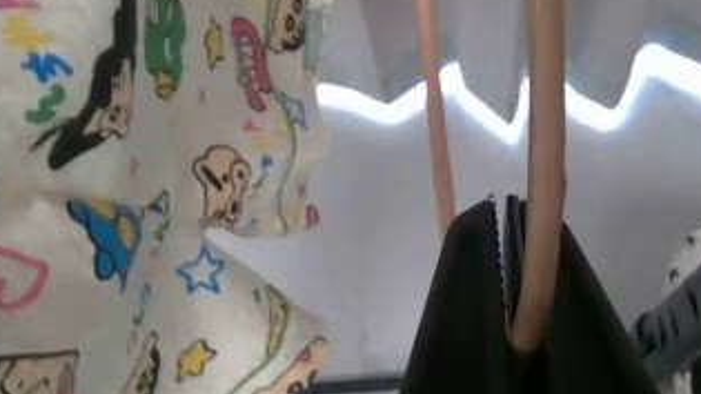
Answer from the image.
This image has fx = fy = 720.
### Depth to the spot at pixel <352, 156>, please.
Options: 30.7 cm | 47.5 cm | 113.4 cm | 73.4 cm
113.4 cm

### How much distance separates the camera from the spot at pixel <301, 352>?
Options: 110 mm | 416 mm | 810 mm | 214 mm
416 mm

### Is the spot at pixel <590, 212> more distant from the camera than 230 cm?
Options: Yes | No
No

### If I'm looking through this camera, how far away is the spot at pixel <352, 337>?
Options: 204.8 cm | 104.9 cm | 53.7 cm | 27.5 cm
104.9 cm

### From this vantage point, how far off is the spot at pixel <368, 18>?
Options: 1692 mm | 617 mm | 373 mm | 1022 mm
1022 mm

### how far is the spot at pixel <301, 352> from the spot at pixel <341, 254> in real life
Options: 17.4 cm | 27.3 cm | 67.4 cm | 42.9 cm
67.4 cm

